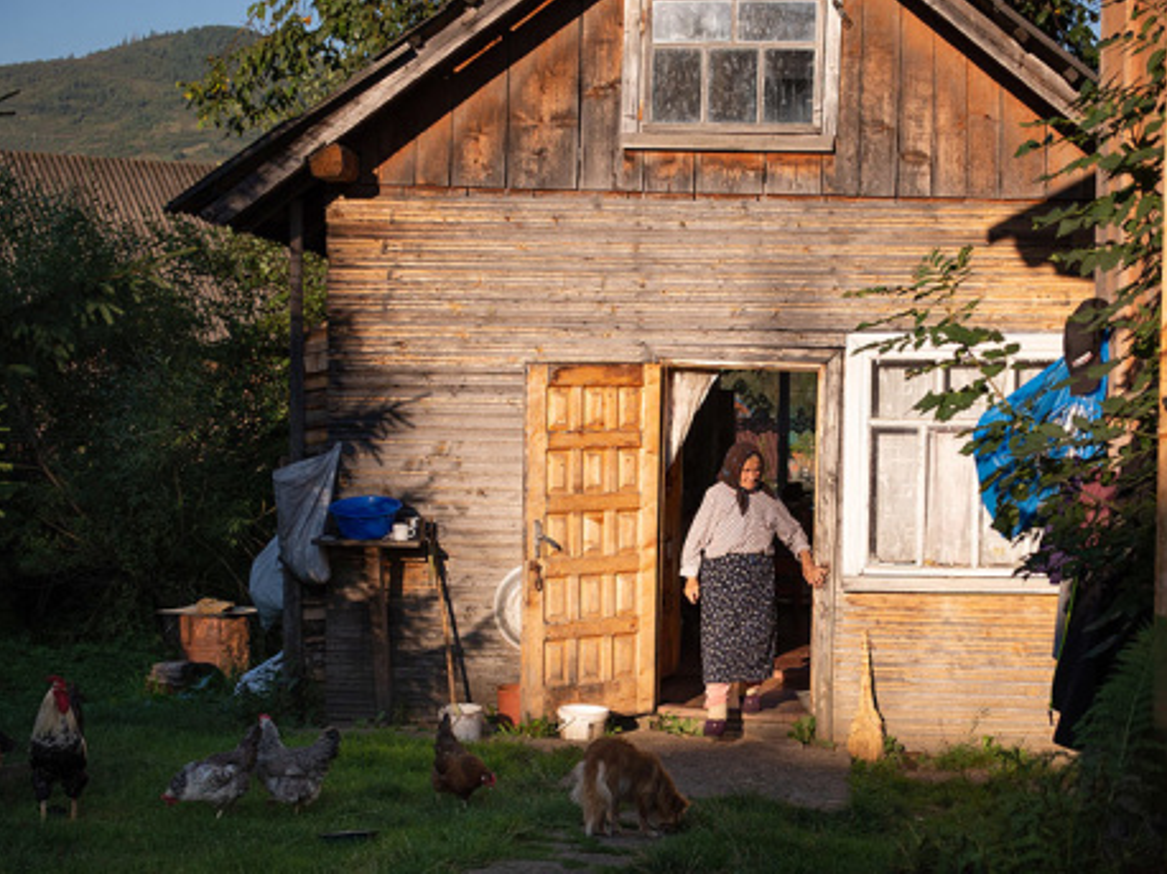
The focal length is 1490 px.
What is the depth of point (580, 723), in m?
10.180
